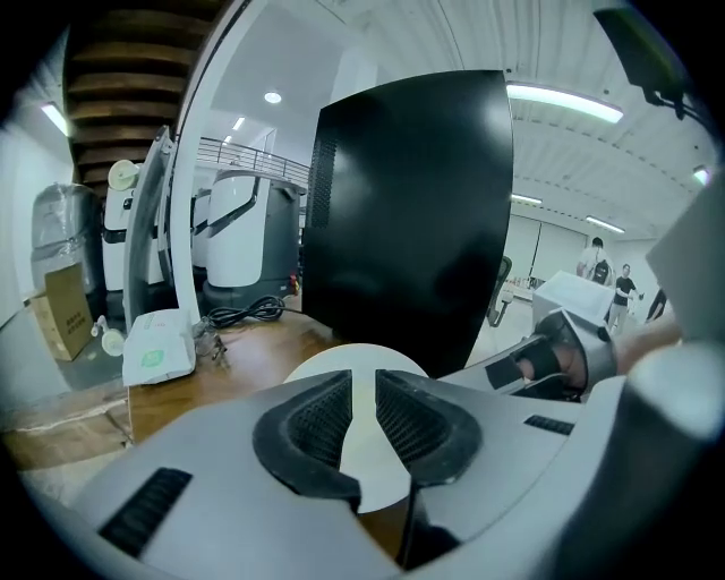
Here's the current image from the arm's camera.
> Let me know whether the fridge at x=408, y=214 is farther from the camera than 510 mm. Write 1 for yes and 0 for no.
0
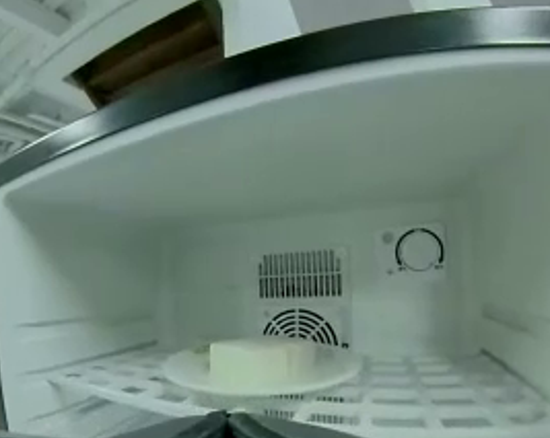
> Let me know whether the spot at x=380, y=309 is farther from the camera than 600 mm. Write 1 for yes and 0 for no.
0
